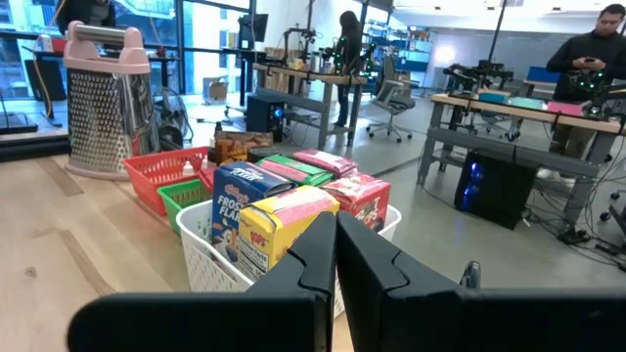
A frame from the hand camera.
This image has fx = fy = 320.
After exchanging the two side halves of this picture, would the right half contain the grater?
(A) no (B) yes
(B)

Swinging the camera right or left would put the white basket at column 216, row 277 closer to the centre of view. Which is it?
(A) left (B) right
(A)

